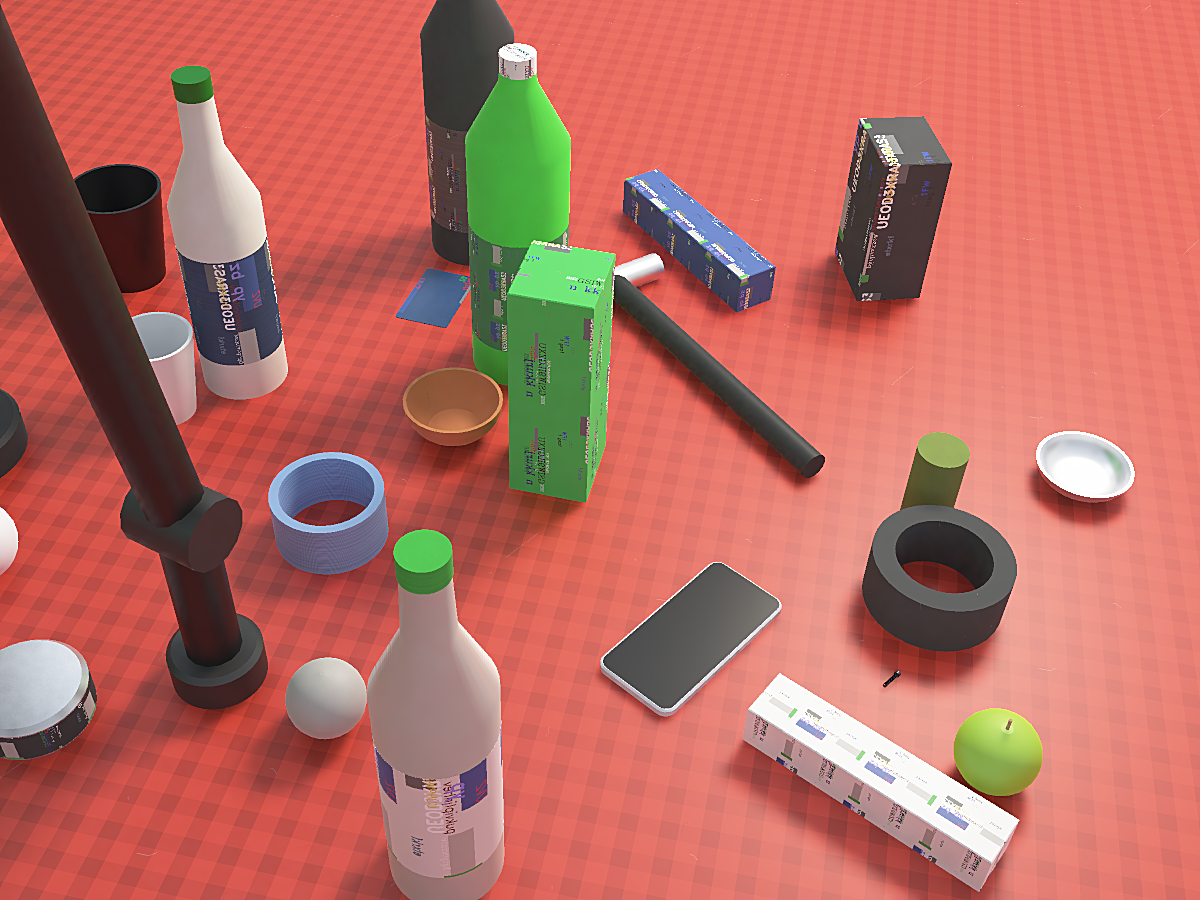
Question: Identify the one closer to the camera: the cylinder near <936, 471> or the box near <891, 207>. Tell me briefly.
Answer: Looks like the cylinder.

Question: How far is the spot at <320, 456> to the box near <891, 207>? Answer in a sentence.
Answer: That's roughly 23.2 in.

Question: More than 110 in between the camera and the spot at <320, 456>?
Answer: no

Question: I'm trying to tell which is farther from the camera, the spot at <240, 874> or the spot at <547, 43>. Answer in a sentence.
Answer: The spot at <547, 43> is farther.

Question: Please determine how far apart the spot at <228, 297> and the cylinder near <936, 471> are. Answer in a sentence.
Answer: I'd say 23.9 in.

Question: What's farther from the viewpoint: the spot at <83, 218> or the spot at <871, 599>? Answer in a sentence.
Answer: The spot at <871, 599> sits farther back.

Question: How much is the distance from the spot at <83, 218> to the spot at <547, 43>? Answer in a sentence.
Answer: They're about 45.4 in apart.

